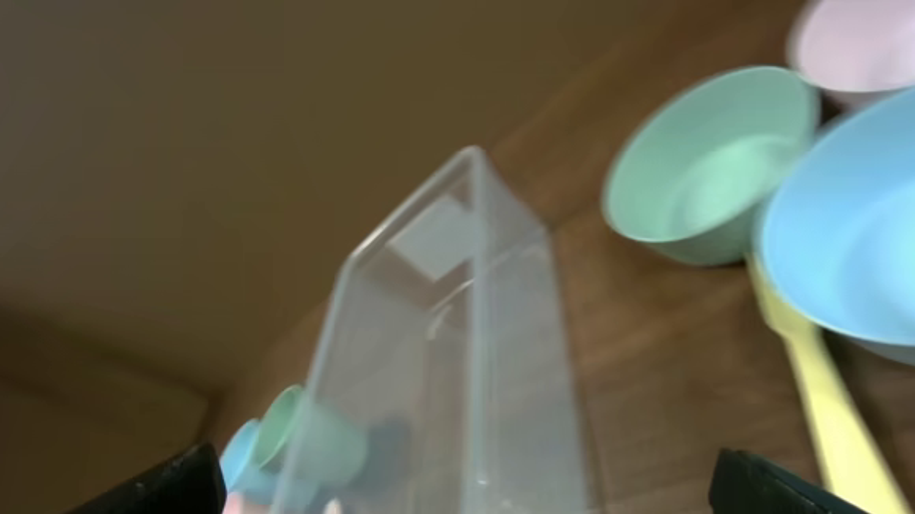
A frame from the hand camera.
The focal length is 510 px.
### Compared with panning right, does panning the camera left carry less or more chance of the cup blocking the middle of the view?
more

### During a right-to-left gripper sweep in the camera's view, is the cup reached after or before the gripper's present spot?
after

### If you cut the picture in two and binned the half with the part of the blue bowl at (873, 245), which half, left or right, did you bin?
right

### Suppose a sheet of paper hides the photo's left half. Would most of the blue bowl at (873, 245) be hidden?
no

